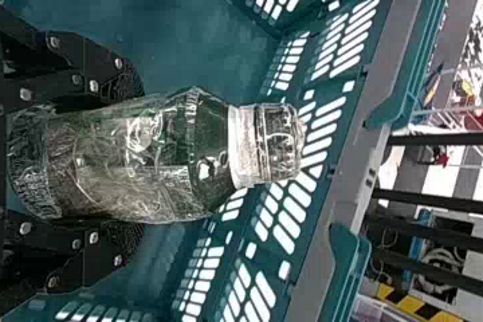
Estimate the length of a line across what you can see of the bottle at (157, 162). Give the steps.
Physical size ≈ 6.6 cm
Endpoints: (149, 95), (165, 222)
Apparent size = √((165 - 149)² + (222 - 95)²) = 128 px
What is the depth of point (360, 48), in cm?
27.8
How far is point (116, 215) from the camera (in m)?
0.15
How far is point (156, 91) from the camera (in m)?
0.36
